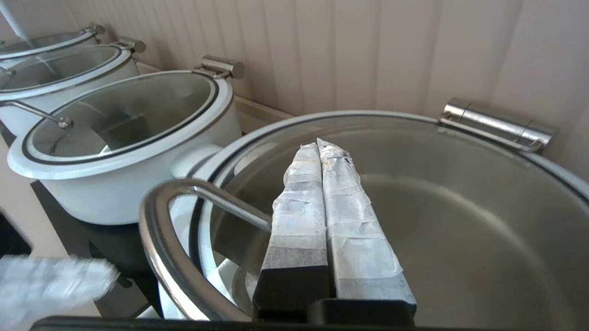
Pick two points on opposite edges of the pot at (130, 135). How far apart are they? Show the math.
True span ≈ 30.8 cm
Edges: (55, 198), (207, 72)
Apparent span = √((207 - 55)² + (198 - 72)²) = 197 px
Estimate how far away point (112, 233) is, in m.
0.418
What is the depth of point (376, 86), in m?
0.432
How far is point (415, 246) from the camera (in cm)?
32.0
